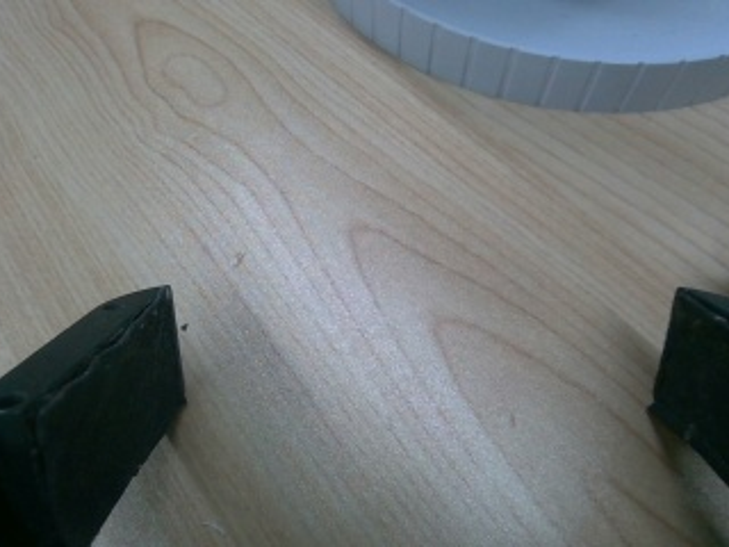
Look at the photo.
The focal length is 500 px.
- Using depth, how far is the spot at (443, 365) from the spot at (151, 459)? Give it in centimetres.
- The distance is about 6 cm.
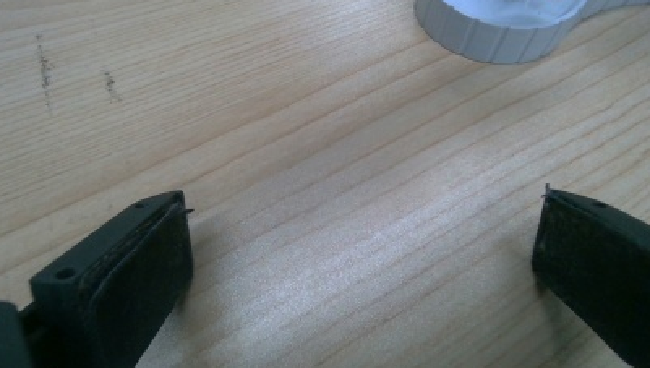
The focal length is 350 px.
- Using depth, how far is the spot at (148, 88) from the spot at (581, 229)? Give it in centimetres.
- The distance is about 13 cm.
